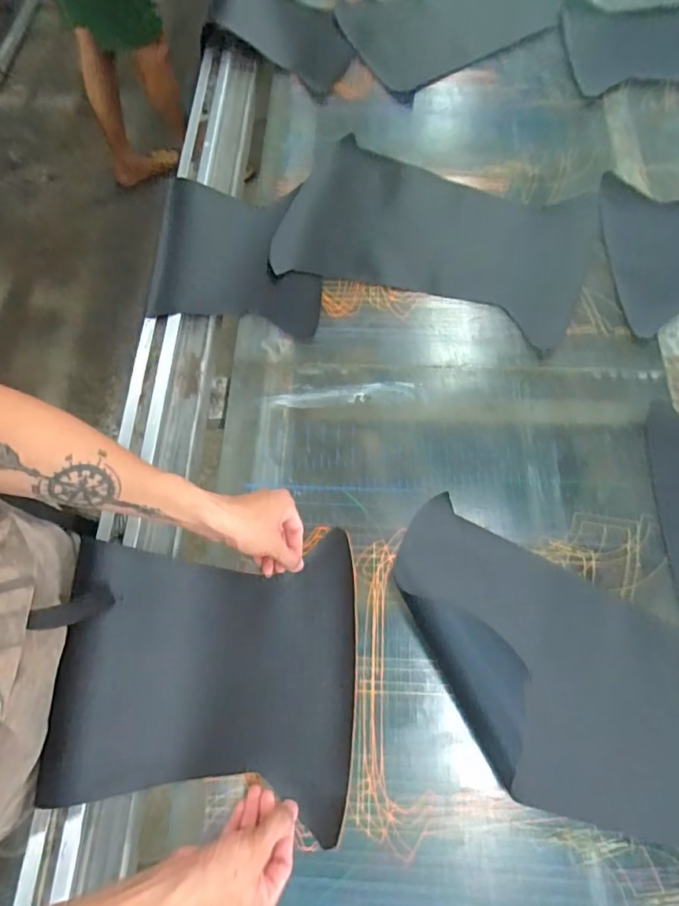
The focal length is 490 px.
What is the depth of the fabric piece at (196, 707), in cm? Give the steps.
Endpoints: (332, 529), (332, 849)
True size ≈ 34.4 cm
Apparent size = 849 − 529 = 320 px
Distance = focal length × true size ÷ apparent size = 490 × 34.4 ÷ 320 = 52.7 cm
